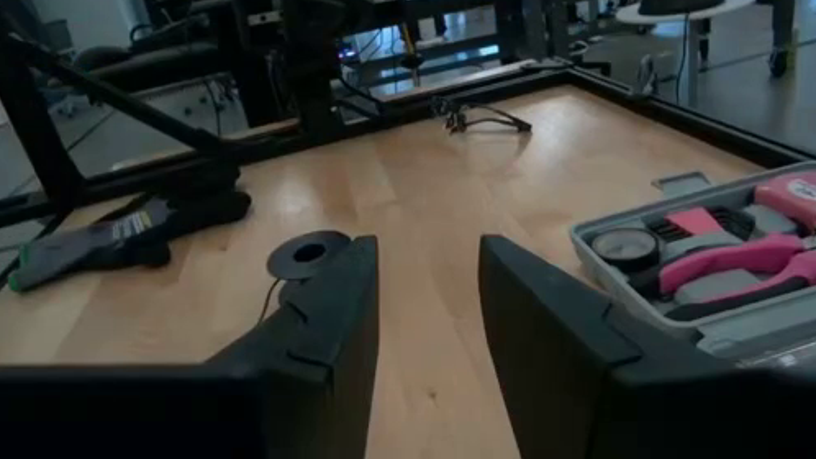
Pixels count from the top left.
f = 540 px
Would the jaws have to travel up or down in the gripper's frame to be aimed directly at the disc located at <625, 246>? Down.
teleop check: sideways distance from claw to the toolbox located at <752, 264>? 20.9 cm right.
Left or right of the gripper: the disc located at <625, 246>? Right.
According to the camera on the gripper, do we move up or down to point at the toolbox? Down.
